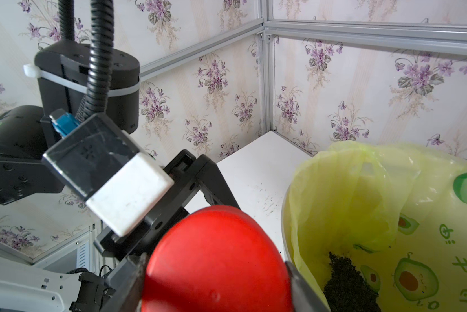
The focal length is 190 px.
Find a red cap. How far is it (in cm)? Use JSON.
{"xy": [217, 280], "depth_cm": 7.7}
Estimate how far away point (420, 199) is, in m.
0.268
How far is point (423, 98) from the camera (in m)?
0.394
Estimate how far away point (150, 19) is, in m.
0.492
